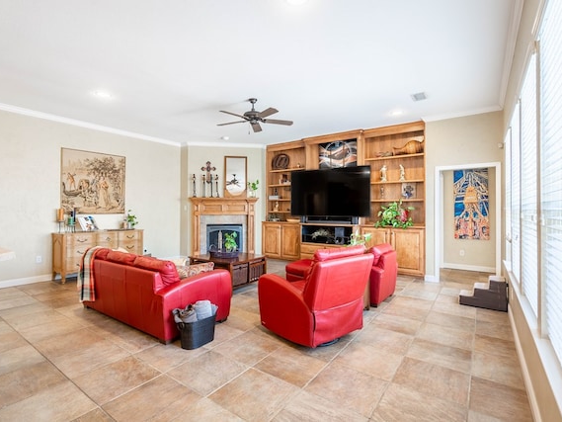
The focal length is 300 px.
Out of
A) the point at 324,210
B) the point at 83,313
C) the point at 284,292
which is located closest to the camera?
the point at 284,292

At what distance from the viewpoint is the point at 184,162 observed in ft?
23.8

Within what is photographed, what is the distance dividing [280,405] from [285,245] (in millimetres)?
5236

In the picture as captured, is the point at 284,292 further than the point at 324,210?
No

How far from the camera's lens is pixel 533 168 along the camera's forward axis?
2.29 metres

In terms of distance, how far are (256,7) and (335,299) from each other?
2.58 meters

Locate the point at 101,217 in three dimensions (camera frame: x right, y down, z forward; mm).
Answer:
(-3548, 136, 5812)

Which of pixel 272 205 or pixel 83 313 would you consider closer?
pixel 83 313

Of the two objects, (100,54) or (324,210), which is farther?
(324,210)

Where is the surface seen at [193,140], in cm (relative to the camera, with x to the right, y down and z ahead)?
(-209, -166, 707)

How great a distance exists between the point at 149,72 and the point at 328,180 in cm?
393

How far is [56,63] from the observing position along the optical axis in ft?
10.7

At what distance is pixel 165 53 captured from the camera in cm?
313

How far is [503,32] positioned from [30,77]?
520 centimetres

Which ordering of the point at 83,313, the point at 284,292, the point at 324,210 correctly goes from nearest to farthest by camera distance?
the point at 284,292 < the point at 83,313 < the point at 324,210

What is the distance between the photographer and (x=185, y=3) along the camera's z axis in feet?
7.85

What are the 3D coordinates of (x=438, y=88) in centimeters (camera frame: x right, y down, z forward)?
(210, -164, 412)

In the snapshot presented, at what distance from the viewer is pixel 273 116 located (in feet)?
17.4

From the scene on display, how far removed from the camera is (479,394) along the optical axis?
85.6 inches

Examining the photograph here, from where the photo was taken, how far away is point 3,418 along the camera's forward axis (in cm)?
180

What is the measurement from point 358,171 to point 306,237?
5.98 ft

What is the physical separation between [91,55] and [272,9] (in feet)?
6.70

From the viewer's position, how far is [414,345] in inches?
115
